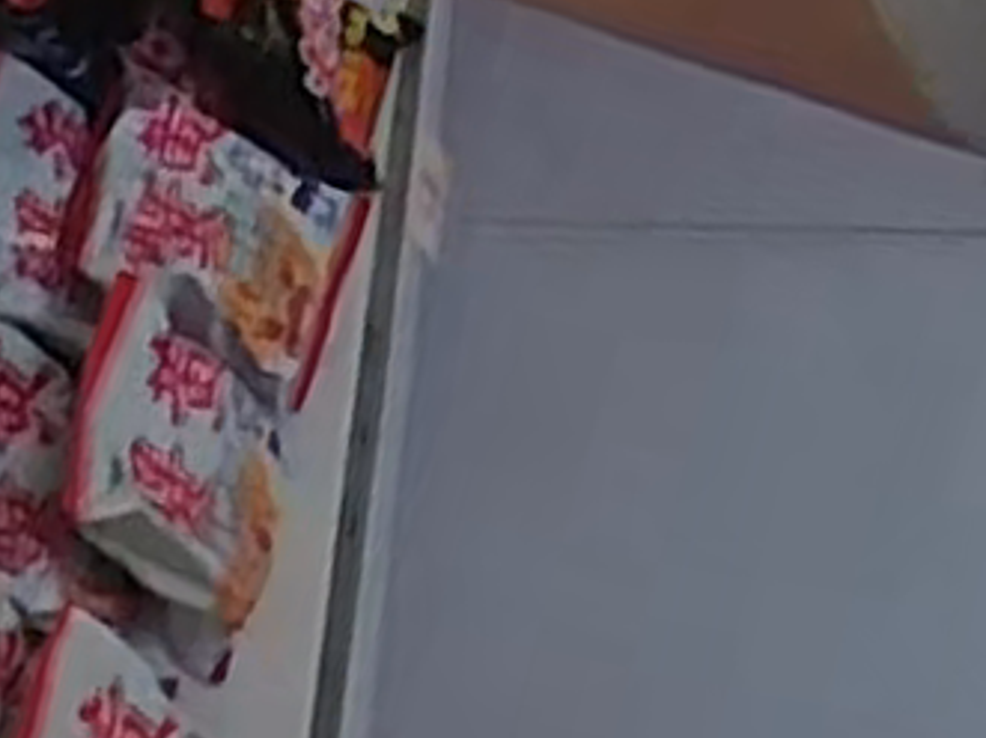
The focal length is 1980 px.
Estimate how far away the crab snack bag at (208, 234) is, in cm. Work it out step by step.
Endpoints: (91, 169), (334, 303)
Real size: about 12.7 cm
Size in pixels = sqrt((334 - 91)^2 + (303 - 169)^2) = 277 px
Distance = focal length * real size / size in pixels = 1980 * 12.7 / 277 = 90.8 cm
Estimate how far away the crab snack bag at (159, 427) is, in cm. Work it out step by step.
Endpoints: (193, 278), (152, 592)
Real size: about 13.2 cm
Size in pixels = sqrt((193 - 152)^2 + (592 - 278)^2) = 317 px
Distance = focal length * real size / size in pixels = 1980 * 13.2 / 317 = 82.4 cm
